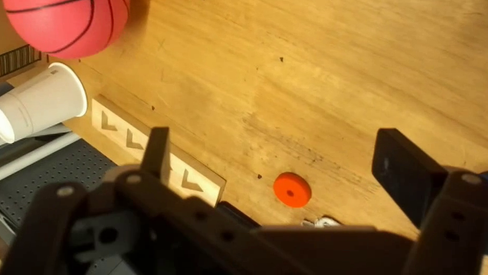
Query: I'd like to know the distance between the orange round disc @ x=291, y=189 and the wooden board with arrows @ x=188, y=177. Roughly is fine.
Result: 0.14 m.
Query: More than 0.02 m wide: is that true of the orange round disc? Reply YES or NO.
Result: YES.
